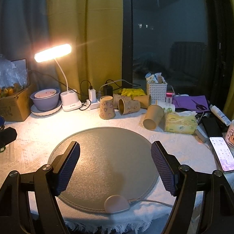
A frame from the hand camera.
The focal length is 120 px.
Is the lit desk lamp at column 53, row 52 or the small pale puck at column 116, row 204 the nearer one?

the small pale puck

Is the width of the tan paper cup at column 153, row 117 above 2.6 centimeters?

yes

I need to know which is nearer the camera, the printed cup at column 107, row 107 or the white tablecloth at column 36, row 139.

the white tablecloth

